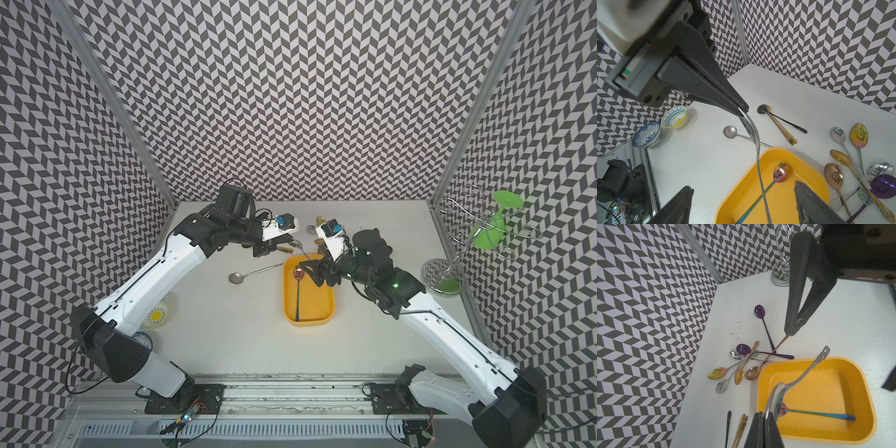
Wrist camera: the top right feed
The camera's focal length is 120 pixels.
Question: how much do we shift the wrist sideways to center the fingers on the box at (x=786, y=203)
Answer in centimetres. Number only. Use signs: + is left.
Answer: -12.3

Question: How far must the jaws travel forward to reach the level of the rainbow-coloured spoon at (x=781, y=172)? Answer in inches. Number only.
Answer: 7.0

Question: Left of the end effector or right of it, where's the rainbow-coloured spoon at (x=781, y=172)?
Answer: right

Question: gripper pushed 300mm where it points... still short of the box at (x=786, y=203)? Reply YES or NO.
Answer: NO.

